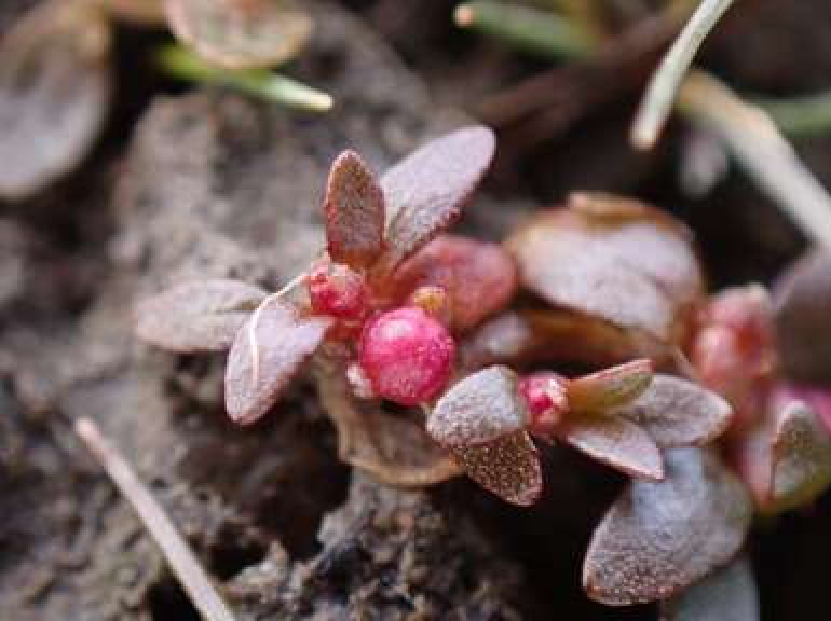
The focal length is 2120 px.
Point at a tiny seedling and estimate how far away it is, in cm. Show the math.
Location: (534, 387)
Edge pixels: (171, 290), (812, 497)
Size in the image = sqrt((812 - 171)**2 + (497 - 290)**2) = 674 px
True size ~ 1.2 cm
Distance = focal length * true size / size in the image = 2120 * 1.2 / 674 = 3.8 cm
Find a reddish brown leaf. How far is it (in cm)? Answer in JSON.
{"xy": [609, 266], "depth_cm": 4.0}
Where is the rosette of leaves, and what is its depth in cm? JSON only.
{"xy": [361, 309], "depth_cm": 3.8}
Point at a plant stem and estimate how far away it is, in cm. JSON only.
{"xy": [242, 80], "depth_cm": 4.3}
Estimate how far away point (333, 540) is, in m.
0.039
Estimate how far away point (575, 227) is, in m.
0.041
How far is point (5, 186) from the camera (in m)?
0.043
